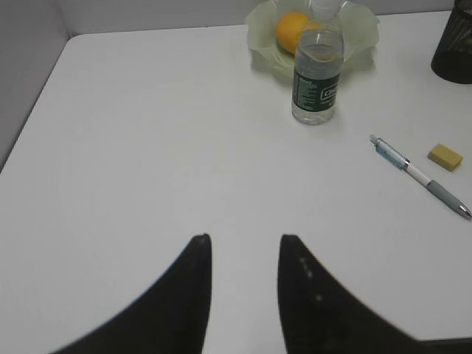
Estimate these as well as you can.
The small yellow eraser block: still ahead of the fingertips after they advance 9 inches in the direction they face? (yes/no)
yes
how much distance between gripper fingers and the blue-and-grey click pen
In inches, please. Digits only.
15
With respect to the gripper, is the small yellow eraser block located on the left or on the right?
right
